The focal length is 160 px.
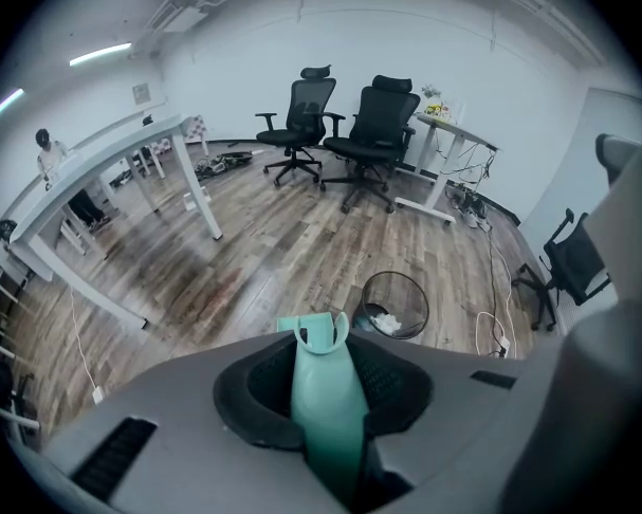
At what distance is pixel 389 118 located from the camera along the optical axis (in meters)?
1.005

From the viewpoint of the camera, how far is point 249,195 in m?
1.290

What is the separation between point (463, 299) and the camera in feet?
2.459

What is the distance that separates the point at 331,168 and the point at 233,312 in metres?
1.764

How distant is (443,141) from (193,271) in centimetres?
292.4

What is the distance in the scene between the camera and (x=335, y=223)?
1084 millimetres

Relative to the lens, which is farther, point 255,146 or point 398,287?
point 255,146

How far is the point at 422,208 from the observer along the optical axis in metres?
1.187

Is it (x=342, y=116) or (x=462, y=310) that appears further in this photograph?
(x=342, y=116)

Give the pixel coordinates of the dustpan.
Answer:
[327, 404]

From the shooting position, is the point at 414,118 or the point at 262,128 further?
the point at 262,128

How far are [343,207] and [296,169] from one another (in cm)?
92.6

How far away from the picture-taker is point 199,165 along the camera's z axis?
4.913 ft

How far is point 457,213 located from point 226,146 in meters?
3.873

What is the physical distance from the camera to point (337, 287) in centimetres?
78.5

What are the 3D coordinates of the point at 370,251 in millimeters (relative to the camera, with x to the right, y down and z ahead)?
(301, -34, 942)

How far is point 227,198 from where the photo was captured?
125.9 centimetres

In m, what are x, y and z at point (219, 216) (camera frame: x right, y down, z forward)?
(-0.792, -0.314, 1.097)
